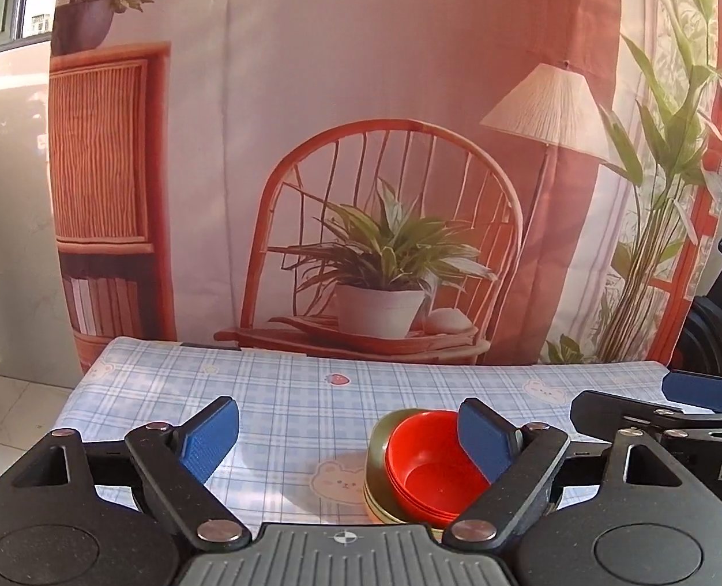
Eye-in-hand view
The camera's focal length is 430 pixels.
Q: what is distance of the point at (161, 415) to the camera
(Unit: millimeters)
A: It's roughly 444 mm from the lens.
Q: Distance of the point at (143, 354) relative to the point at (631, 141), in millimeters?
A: My estimate is 848 mm.
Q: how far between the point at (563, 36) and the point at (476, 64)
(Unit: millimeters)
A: Roughly 161 mm in a straight line.
